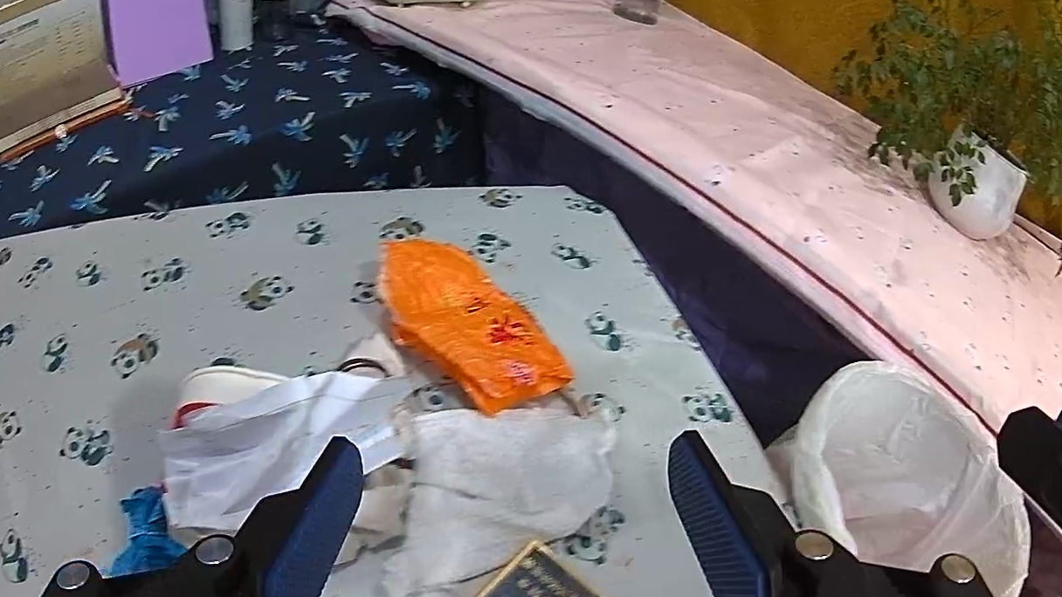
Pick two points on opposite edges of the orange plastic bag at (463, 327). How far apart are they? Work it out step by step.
Actual span ≈ 12.7 cm
Endpoints: (383, 251), (539, 400)
Span in the image = sqrt((539 - 383)^2 + (400 - 251)^2) = 216 px
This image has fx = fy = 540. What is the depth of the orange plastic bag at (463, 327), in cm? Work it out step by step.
Depth = focal length * actual span / span in the image = 540 * 12.7 / 216 = 31.8 cm
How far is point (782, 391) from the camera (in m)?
0.645
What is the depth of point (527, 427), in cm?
27.9
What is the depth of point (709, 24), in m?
1.052
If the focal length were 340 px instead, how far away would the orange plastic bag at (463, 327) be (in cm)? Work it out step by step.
Depth = focal length * actual span / span in the image = 340 * 12.7 / 216 = 20.0 cm
